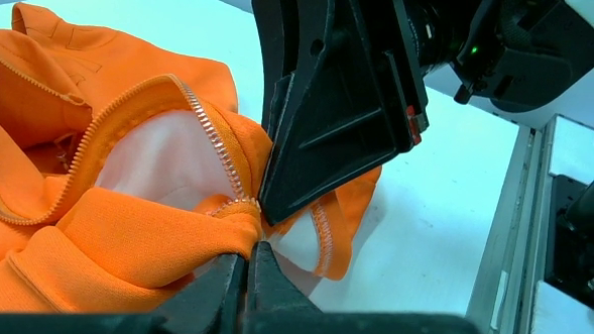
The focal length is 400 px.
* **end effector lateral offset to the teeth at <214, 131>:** left by 1.5 cm
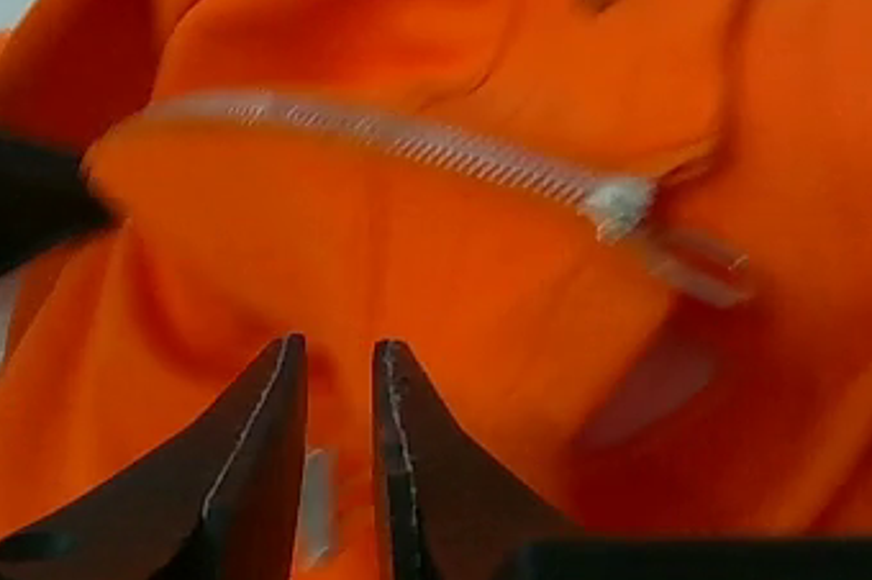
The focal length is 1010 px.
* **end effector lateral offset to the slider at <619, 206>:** right by 5.4 cm
